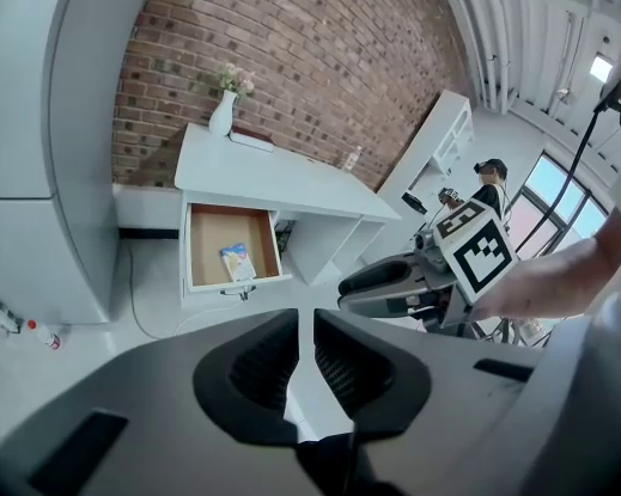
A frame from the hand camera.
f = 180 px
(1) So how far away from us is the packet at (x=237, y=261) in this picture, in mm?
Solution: Seen from the camera, the packet at (x=237, y=261) lies at a depth of 659 millimeters.
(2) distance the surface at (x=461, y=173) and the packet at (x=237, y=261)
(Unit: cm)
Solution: The surface at (x=461, y=173) and the packet at (x=237, y=261) are 312.1 centimeters apart.
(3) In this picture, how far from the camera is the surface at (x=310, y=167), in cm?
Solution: The surface at (x=310, y=167) lies at roughly 105.1 centimeters from the camera.
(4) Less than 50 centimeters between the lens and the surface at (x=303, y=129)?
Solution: No.
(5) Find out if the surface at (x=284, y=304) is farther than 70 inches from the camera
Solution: No.
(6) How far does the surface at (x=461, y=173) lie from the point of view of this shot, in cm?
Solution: Relative to the camera, the surface at (x=461, y=173) sits at a depth of 207.5 centimeters.
